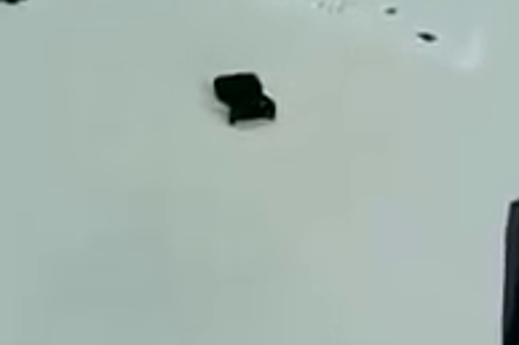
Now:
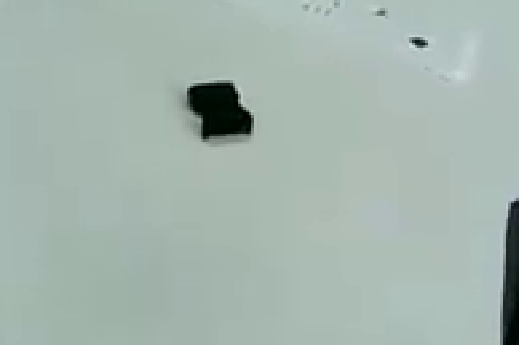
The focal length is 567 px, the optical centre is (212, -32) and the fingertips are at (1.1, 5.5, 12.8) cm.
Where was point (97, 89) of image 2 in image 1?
[125, 83]
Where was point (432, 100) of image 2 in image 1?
[439, 95]
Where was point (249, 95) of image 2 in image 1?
[271, 85]
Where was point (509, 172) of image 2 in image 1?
[512, 166]
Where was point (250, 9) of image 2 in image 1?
[268, 7]
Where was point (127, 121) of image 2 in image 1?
[144, 117]
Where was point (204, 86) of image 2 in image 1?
[228, 78]
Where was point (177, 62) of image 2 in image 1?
[200, 58]
